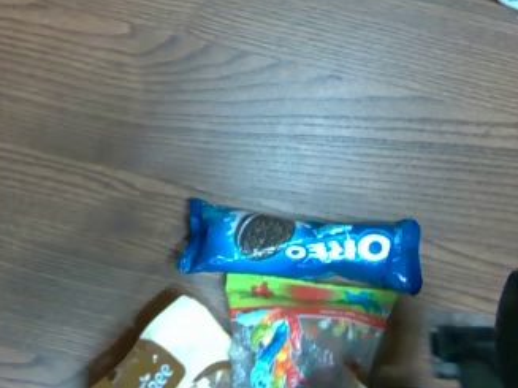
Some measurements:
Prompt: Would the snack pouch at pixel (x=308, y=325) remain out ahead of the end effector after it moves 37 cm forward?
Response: No.

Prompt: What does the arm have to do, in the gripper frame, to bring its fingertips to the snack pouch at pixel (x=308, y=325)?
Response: 6.8 cm to the right, then 24.0 cm down, then 21.0 cm forward.

